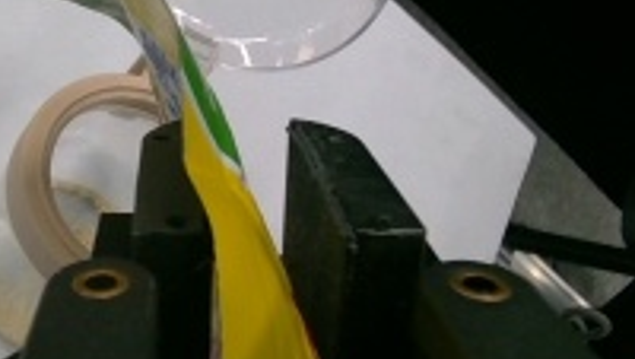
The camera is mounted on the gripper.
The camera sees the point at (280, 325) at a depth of 0.079 metres.
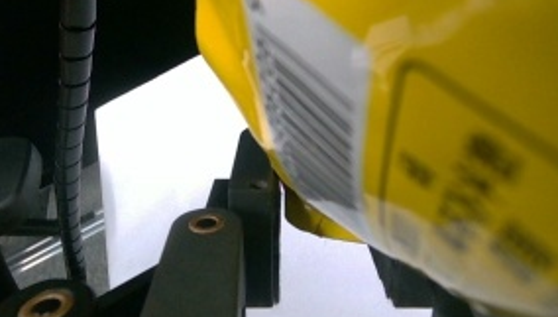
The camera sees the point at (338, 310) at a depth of 0.216 metres.
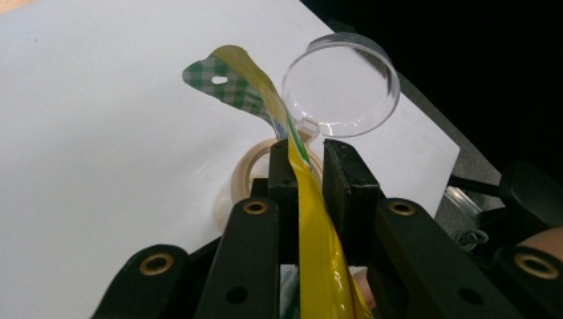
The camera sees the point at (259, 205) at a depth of 0.078 metres.
